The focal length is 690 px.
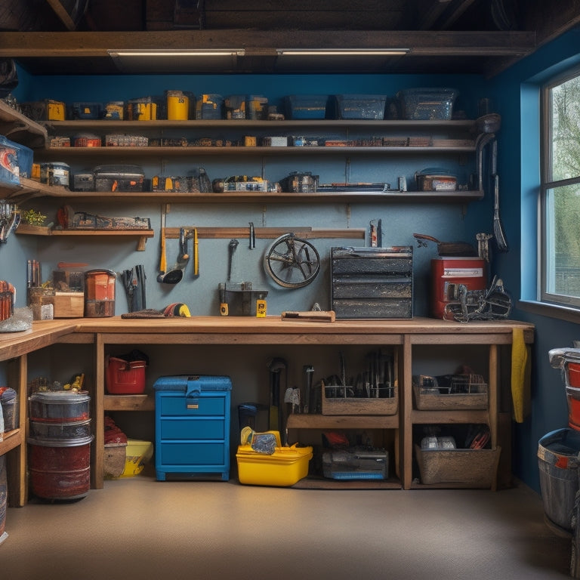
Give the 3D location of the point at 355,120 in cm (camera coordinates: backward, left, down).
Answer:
(-490, -46, -120)

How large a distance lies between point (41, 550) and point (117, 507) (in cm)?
66

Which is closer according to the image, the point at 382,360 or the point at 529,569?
the point at 529,569

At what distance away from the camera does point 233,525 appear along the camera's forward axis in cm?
374

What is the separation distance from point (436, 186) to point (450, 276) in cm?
65

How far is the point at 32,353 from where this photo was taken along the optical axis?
4.96m

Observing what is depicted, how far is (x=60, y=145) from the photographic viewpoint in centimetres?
487

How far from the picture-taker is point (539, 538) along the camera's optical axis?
11.8 ft

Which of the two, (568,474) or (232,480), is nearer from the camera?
(568,474)

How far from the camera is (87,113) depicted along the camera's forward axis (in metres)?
4.96

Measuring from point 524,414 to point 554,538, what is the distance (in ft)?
2.97

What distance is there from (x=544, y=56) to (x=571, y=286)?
142 cm

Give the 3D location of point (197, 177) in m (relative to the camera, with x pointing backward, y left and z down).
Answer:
(-5.06, 0.68, -0.82)

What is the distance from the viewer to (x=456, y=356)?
5.16m

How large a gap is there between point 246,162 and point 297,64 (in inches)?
31.2

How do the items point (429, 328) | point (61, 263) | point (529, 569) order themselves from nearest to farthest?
1. point (529, 569)
2. point (429, 328)
3. point (61, 263)

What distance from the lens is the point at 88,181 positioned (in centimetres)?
496

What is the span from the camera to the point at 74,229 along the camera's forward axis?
16.3 ft

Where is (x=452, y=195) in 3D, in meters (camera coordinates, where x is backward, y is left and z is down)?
(-4.90, -1.15, -0.67)

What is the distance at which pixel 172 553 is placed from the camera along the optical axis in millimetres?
3367

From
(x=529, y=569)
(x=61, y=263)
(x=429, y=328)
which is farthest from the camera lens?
(x=61, y=263)

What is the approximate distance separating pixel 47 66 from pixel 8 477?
113 inches

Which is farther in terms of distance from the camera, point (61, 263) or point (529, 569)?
point (61, 263)
